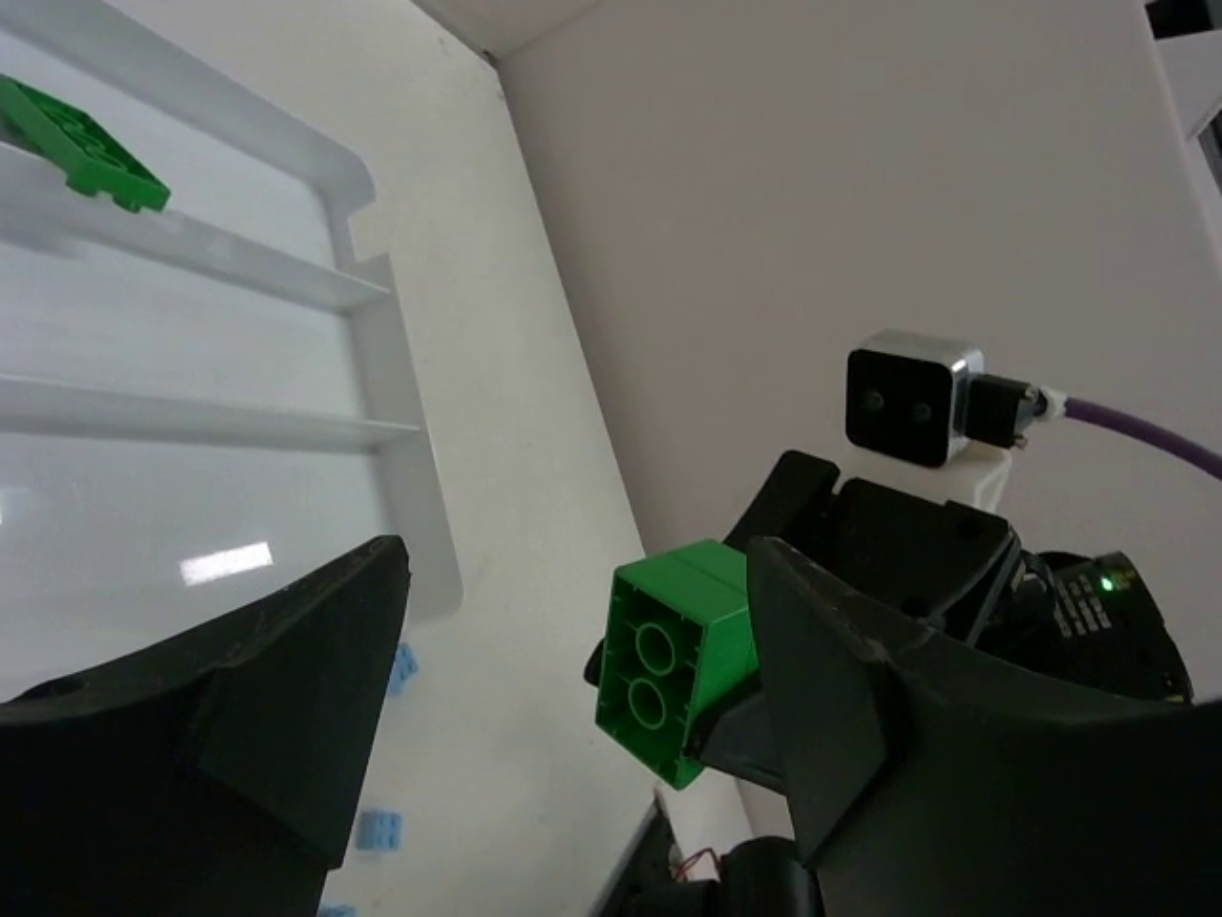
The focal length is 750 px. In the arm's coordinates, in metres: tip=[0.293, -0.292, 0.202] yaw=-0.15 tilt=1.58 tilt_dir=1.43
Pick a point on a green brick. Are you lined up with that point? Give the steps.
Green brick: at (680, 644)
Spot straight below the gripper: (14, 728)
Gap right in the image ~ 0.043 m
Gap up in the image ~ -0.002 m
Image right, in the arm's axes = (cos(yaw), sin(yaw)) = (cos(-0.15), sin(-0.15)) = (0.989, -0.149)
Image up, in the arm's axes = (-sin(yaw), cos(yaw)) = (0.149, 0.989)
Move = gap right * image right + gap up * image up = 0.043 * (0.989, -0.149) + (-0.002) * (0.149, 0.989) = (0.042, -0.008) m
Target = tip + move = (0.293, -0.292) + (0.042, -0.008) = (0.335, -0.300) m
Length of the move = sqrt(0.042**2 + (-0.008)**2) = 0.043 m
Lined up (within 0.02 m)? 0.043 >= 0.02, so no
